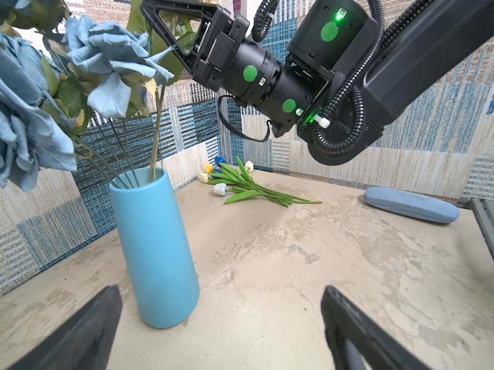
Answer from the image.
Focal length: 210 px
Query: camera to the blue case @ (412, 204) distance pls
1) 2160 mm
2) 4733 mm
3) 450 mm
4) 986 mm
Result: 3
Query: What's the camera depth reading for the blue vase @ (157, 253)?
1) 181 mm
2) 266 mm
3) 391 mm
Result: 2
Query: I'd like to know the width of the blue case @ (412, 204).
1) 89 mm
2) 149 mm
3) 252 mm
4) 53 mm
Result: 4
